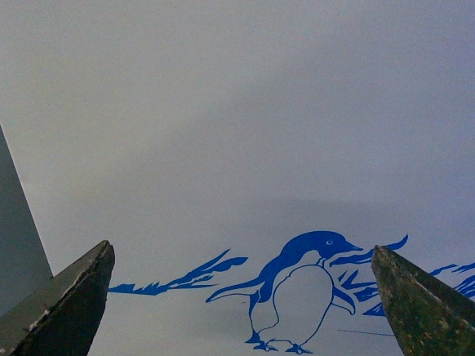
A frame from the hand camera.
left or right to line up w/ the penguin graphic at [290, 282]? right
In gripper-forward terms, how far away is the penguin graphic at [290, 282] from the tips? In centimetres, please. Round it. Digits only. 10
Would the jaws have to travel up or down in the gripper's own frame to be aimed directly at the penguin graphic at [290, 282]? down
